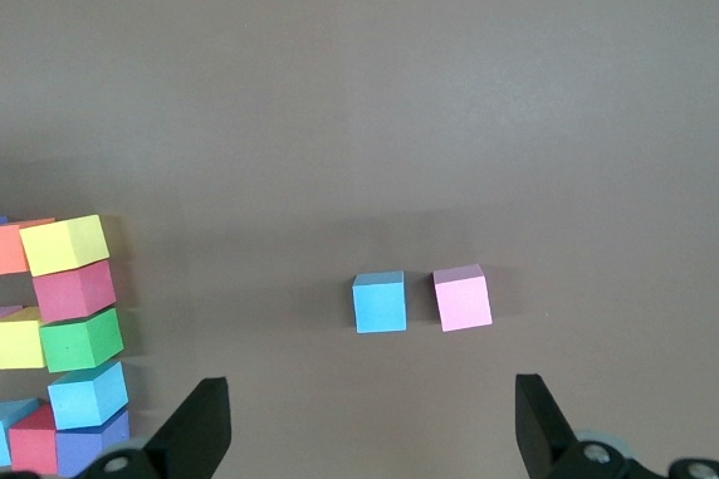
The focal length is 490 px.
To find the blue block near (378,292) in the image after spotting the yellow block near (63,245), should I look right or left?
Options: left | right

right

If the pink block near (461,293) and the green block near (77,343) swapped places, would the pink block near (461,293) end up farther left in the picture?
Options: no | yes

yes

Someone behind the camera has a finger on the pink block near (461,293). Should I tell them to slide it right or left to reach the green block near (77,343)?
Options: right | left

left

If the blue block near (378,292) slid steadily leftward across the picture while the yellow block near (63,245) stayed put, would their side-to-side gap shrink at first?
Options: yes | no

yes

